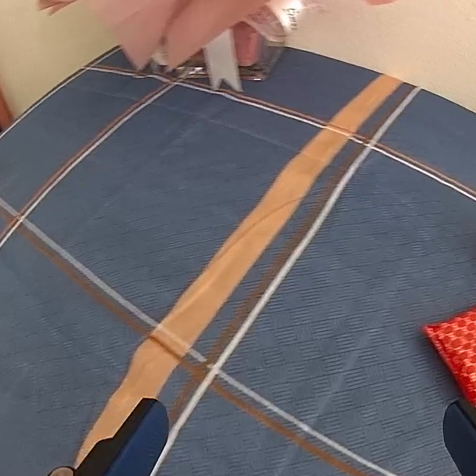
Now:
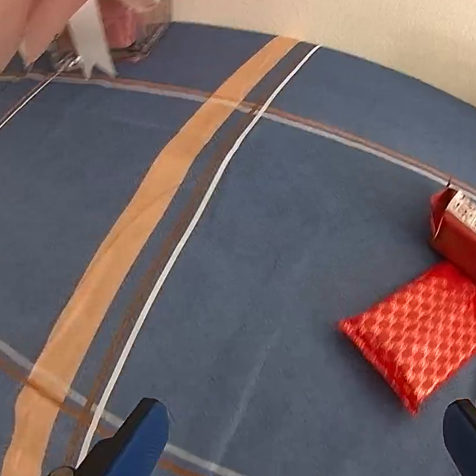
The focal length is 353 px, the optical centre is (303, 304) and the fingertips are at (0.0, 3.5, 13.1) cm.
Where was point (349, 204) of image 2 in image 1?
[440, 234]
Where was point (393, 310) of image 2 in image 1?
[467, 324]
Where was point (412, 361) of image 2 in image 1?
out of view
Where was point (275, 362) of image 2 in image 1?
[367, 352]
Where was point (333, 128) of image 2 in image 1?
[430, 167]
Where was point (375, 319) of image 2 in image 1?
[452, 328]
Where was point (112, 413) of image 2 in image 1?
[227, 374]
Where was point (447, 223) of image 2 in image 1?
out of view
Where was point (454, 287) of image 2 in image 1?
out of view
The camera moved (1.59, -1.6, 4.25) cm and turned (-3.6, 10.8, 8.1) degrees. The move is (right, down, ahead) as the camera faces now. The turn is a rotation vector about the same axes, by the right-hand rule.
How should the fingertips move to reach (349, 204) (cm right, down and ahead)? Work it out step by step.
Same point in image 1: (440, 234)
Lens distortion: too large to triangulate
Estimated depth ≈ 21.3 cm
Right of the camera ≈ 2.9 cm
Down from the camera ≈ -6.2 cm
From the fingertips = (right, down, depth) - fingertips = (2.9, -6.2, 21.3) - (0.0, 3.5, 13.1) = (2.9, -9.7, 8.2) cm
If I closed now, would that point be between the fingertips? no
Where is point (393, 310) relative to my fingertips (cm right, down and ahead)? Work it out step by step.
Same point in image 1: (467, 324)
Lens distortion: large, but it mostly cancels out here
With the camera's turn undone = (467, 324) rotated by (3.6, -10.8, -8.1) degrees = (392, 284)
Disparity in y = 284 - 310 = -26 px
Pixels from centre = 284 - 304 = -20 px
Depth = (focal length * move down - pixels from centre * move ahead) / disparity = (353 * (-1.6) - (-20) * 4.25) / (-26) = (-564.8 - (-85)) / (-26) = -479.8 / (-26) = 18.5 cm
Right of the camera ≈ 4.9 cm
Down from the camera ≈ 0.3 cm
From the fingertips = (right, down, depth) - fingertips = (4.9, 0.3, 18.5) - (0.0, 3.5, 13.1) = (4.9, -3.2, 5.4) cm
If I closed now, would that point be between the fingertips? no
